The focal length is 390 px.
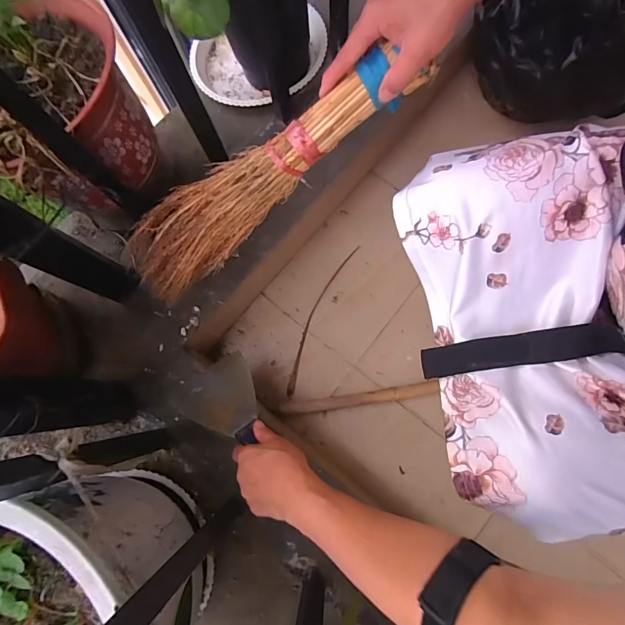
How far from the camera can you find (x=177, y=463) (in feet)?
1.65

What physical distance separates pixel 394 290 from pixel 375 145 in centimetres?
26.6

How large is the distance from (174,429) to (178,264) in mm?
217

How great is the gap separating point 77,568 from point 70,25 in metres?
0.53

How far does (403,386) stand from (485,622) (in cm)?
40.3

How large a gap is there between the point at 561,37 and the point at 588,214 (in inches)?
13.25

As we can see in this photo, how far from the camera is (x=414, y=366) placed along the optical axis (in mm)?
640

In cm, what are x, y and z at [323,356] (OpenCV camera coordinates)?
(1.8, 7.4, 65.3)

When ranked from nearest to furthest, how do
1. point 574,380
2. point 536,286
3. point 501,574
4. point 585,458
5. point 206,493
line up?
1. point 501,574
2. point 585,458
3. point 574,380
4. point 536,286
5. point 206,493

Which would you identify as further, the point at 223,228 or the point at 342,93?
the point at 223,228

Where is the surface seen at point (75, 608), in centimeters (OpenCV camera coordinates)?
(-19.1, 23.9, 31.1)

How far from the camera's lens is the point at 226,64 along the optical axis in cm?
64.5

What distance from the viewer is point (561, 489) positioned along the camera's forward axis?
0.30 metres

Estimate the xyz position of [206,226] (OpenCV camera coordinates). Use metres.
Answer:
(-0.117, -0.095, 0.434)

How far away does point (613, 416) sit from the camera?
12.35 inches

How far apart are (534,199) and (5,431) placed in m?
0.51

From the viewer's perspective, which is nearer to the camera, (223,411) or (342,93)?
(342,93)

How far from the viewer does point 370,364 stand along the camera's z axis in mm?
648

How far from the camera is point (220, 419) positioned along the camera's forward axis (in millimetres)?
499

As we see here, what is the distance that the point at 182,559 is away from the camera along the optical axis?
31.1cm

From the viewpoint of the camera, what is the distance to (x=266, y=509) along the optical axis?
39.0cm

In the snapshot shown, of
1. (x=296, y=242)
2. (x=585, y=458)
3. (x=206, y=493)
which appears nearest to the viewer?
(x=585, y=458)

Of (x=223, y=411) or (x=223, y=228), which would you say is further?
(x=223, y=411)
